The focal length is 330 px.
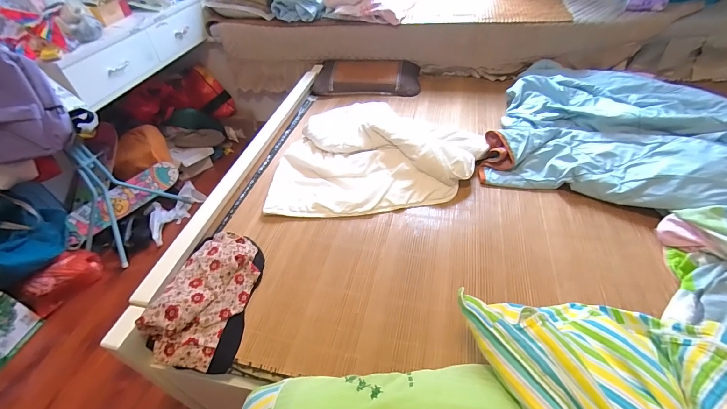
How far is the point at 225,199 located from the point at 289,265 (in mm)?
327

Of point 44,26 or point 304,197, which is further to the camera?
point 44,26

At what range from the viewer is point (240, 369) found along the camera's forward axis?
2.408ft

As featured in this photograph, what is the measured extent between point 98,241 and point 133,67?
2.536 feet

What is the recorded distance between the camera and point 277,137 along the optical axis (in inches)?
53.06

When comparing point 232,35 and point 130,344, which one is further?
point 232,35

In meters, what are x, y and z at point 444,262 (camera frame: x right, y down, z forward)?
(0.215, 0.155, 0.887)

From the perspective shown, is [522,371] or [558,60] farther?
[558,60]

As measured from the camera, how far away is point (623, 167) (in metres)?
1.012

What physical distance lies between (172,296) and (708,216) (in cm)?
128.6

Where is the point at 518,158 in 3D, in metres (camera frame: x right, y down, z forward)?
(0.514, -0.151, 1.105)

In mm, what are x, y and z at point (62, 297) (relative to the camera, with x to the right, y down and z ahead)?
(-1201, 371, 1333)

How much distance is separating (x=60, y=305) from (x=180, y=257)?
0.895 m

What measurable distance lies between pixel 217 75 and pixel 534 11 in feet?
5.531

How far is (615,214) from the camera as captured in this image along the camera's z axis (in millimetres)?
983

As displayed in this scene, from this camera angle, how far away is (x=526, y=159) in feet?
3.622

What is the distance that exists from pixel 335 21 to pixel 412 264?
131.4cm

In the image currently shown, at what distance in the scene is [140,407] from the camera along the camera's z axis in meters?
1.069

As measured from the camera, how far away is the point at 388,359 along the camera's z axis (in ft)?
2.332

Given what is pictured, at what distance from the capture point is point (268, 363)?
28.63 inches

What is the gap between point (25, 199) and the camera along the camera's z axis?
4.261ft

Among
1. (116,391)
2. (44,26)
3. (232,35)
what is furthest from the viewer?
(232,35)

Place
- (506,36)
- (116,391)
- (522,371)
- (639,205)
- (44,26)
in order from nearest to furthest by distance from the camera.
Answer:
(522,371) < (639,205) < (116,391) < (44,26) < (506,36)
